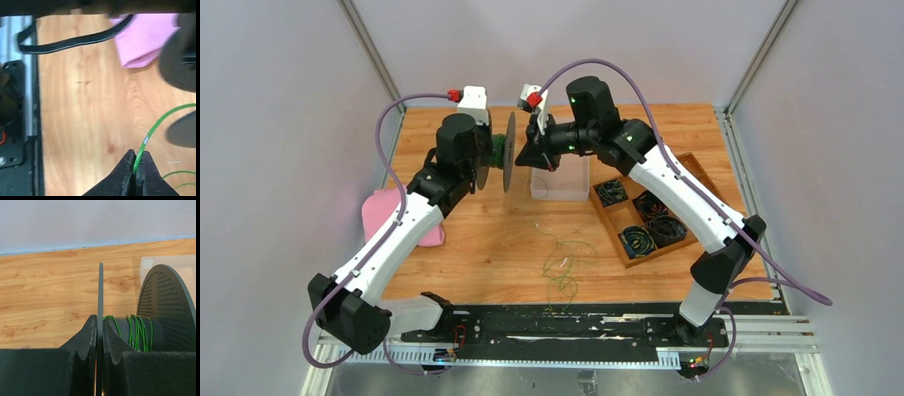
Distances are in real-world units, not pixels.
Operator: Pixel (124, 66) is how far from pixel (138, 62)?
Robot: 1.0 inches
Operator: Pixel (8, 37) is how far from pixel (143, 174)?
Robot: 23.7 inches
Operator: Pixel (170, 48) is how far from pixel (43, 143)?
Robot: 15.0 inches
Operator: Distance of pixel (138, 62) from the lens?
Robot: 21.2 inches
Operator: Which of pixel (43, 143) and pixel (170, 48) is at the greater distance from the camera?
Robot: pixel (43, 143)
